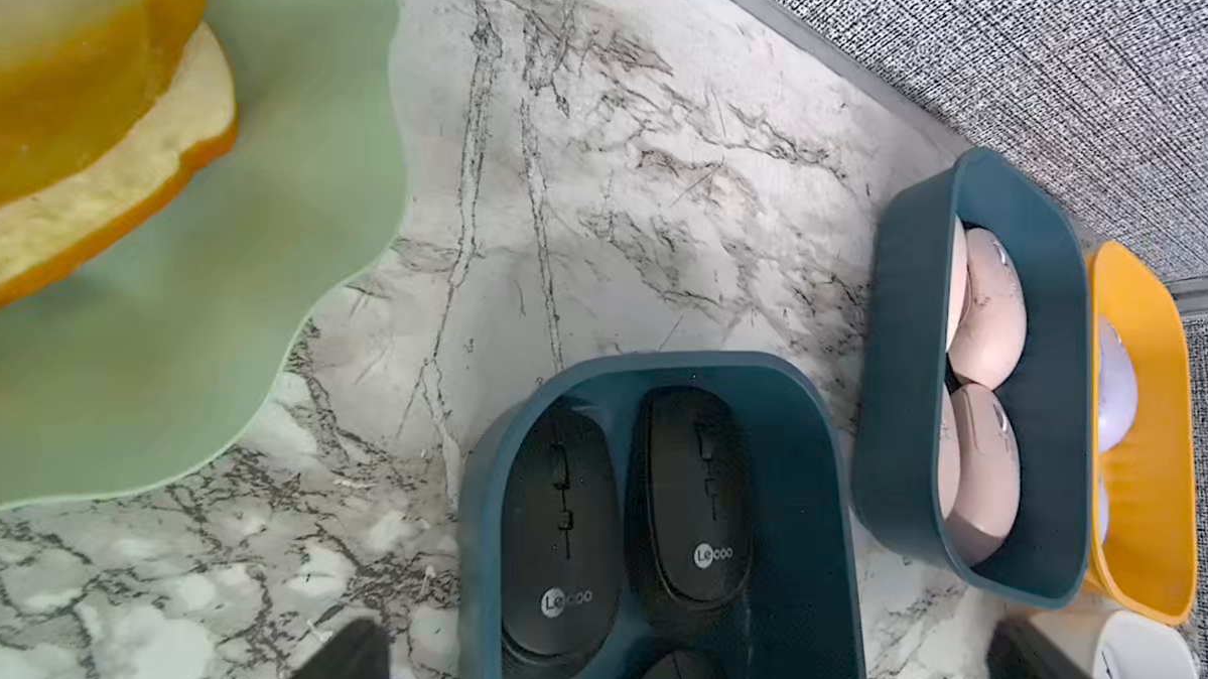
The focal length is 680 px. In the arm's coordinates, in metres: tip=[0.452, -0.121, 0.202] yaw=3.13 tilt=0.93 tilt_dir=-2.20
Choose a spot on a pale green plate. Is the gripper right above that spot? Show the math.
Pale green plate: at (105, 385)
Spot straight below the gripper: (355, 529)
Offset right in the picture ≈ -0.073 m
Offset up in the picture ≈ 0.042 m
Picture right, in the arm's axes = (cos(yaw), sin(yaw)) = (cos(3.13), sin(3.13)) = (-1.000, 0.012)
Picture up, in the arm's axes = (-sin(yaw), cos(yaw)) = (-0.012, -1.000)
Move = offset right × picture right + offset up × picture up = -0.073 × (-1.000, 0.012) + 0.042 × (-0.012, -1.000) = (0.072, -0.043) m
New position = tip + move = (0.452, -0.121) + (0.072, -0.043) = (0.524, -0.164) m
Length of the move = √(0.072² + (-0.043)²) = 0.084 m
Lined up (within 0.02 m)? 0.084 ≥ 0.02, so no
